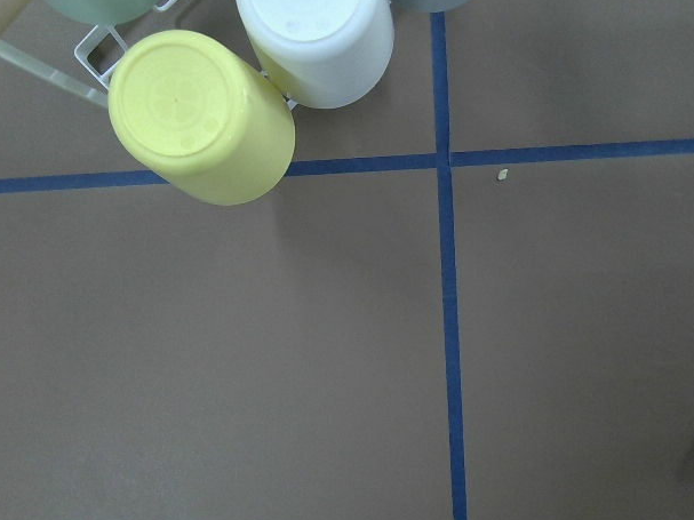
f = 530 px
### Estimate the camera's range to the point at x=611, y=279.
35.9 cm

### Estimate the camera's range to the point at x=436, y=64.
35.9 cm

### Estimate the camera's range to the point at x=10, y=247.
37.9 cm

